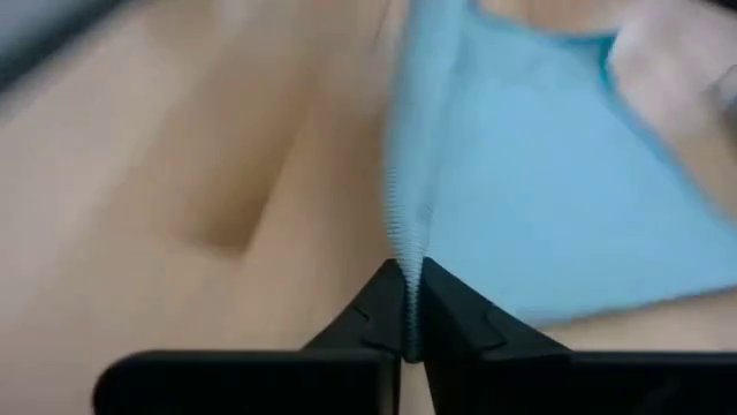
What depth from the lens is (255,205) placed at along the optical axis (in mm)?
126

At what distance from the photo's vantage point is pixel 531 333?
0.206ft

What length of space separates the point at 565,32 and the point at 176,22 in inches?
11.59

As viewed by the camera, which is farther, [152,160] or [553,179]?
[553,179]

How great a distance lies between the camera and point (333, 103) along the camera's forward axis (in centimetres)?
17.0

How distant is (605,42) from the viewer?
292mm

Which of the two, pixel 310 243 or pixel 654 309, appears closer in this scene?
pixel 310 243

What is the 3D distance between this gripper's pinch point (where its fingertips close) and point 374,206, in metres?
0.038

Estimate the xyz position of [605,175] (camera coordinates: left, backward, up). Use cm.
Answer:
(-12.4, -19.6, 1.8)

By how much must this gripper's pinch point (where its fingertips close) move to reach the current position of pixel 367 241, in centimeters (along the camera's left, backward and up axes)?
(1.1, -2.1, 0.7)

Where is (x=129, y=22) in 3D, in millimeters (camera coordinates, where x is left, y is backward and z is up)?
(106, -163, 82)

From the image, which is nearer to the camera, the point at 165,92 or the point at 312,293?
the point at 312,293

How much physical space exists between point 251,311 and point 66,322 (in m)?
0.044

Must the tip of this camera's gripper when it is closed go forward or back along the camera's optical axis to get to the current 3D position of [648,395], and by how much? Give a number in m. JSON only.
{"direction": "back", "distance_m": 0.074}

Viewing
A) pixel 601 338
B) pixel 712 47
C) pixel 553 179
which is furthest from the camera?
pixel 712 47

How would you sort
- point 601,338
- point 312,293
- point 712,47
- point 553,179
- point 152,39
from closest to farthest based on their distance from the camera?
point 312,293 → point 601,338 → point 152,39 → point 553,179 → point 712,47

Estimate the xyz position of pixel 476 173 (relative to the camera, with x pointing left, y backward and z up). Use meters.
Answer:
(-0.048, -0.168, 0.016)

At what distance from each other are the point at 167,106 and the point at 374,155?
3.23 inches

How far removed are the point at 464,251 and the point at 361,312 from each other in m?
0.080

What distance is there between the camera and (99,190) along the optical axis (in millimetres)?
113

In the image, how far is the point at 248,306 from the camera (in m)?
0.106

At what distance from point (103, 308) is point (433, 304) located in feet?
0.273

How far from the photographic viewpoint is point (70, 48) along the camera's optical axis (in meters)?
0.144

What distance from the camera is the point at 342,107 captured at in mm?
170

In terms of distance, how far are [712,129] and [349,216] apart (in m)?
0.305

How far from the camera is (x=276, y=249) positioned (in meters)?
0.118

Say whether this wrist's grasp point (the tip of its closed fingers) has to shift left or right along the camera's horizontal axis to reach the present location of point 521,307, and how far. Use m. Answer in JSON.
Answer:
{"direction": "right", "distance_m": 0.044}
